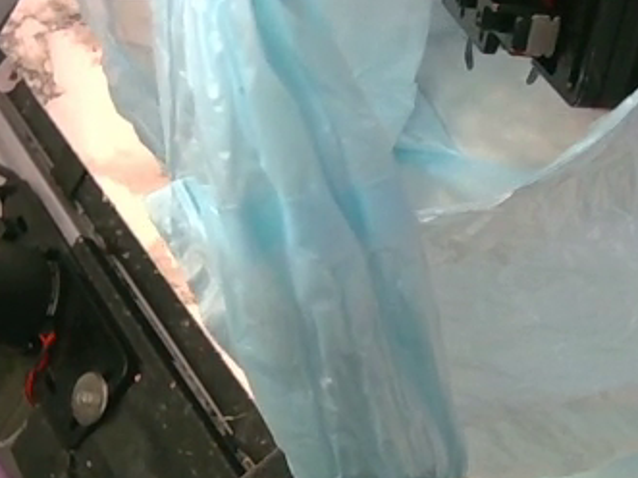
Query: Tell me if pixel (33, 29) is farther away than pixel (282, 477). (Y/N)
Result: Y.
Query: Distance of pixel (311, 347) from the lens in millimeters? Tell me briefly.
Result: Close to 86 millimetres.
Query: Depth of pixel (559, 469) from the viewer in millimeters? Tell me briefly.
Result: About 249 millimetres.
Query: between pixel (174, 87) and pixel (35, 424) which is further from camera
Answer in a sentence.
Result: Pixel (35, 424) lies farther out.
Query: distance from camera to pixel (548, 16) in millimeters? Tell me briefly.
Result: Around 169 millimetres.
